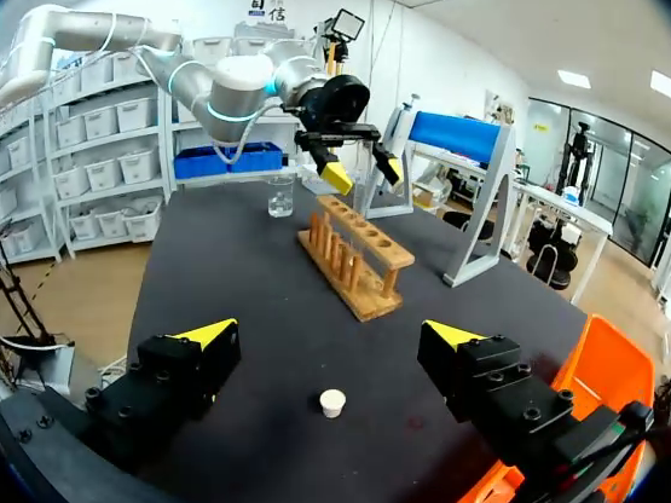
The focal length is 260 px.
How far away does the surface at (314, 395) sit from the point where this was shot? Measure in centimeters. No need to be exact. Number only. 22
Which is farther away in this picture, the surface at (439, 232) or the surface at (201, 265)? surface at (439, 232)
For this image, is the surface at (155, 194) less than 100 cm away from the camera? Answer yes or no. no
